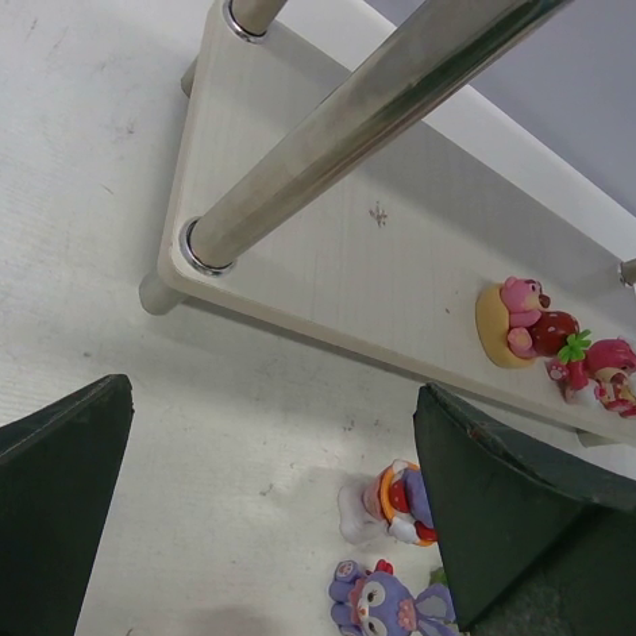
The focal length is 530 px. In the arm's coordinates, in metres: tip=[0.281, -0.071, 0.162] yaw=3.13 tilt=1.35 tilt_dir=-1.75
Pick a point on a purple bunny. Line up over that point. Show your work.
Purple bunny: at (377, 608)
Going straight down, the gripper lands at: (104, 460)
Gap right in the image ~ 0.141 m
Gap up in the image ~ -0.066 m
Image right, in the arm's axes = (cos(yaw), sin(yaw)) = (cos(3.13), sin(3.13)) = (-1.000, 0.012)
Image up, in the arm's axes = (-sin(yaw), cos(yaw)) = (-0.012, -1.000)
Move = gap right * image right + gap up * image up = 0.141 * (-1.000, 0.012) + (-0.066) * (-0.012, -1.000) = (-0.140, 0.068) m
Goal = tip + move = (0.281, -0.071) + (-0.140, 0.068) = (0.141, -0.003) m
Length of the move = sqrt((-0.140)**2 + 0.068**2) = 0.156 m
Lined up already (within 0.02 m)? 0.156 >= 0.02, so no
